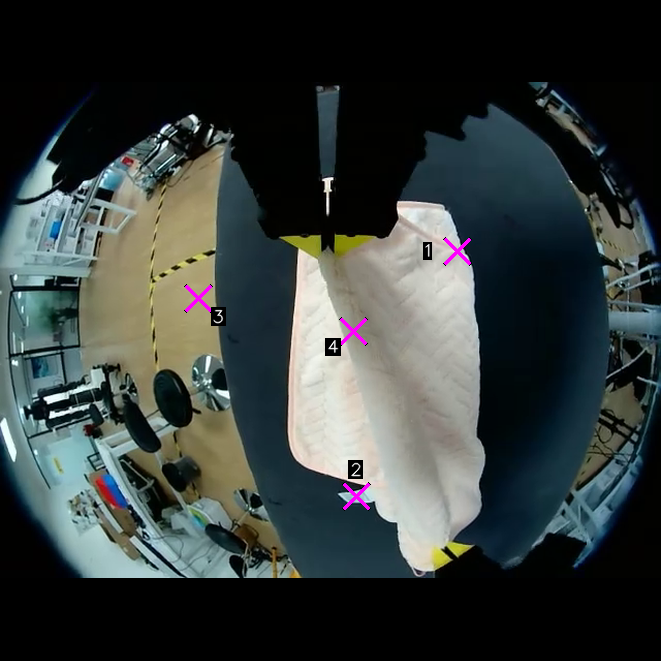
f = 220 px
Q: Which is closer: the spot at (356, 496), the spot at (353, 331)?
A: The spot at (353, 331) is nearer the lens.
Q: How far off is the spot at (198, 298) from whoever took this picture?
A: 1.212m from the camera.
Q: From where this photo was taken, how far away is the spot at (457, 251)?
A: Close to 0.186m.
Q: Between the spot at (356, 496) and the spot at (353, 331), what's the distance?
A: Straight line: 0.245m.
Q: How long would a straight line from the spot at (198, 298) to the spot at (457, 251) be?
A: I get 1.403m.
